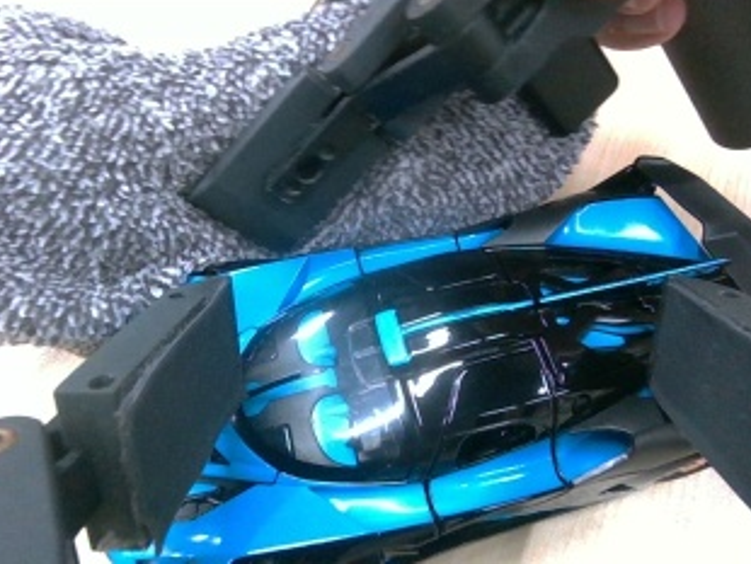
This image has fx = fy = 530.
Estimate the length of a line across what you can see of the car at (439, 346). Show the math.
Actual size ≈ 6.3 cm
Opposite edges: (413, 239), (486, 533)
Size in pixels = √((486 - 413)² + (533 - 239)²) = 303 px
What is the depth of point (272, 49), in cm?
10.5
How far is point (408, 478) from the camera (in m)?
0.092
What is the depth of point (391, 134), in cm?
10.4
